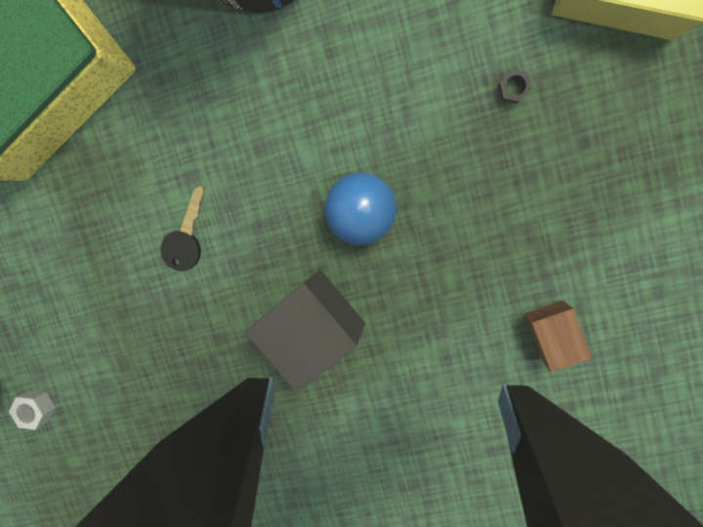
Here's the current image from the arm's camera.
### Work out how far the nut at (522, 79) is from the camera's viewpoint.
21 cm

### What's the z-distance of the key at (185, 238) from the camera?
25 cm

### camera to the block at (308, 331) distance pls
21 cm

### Measured from the camera, is the surface at (123, 457) farther than the sponge at (51, 78)?
Yes

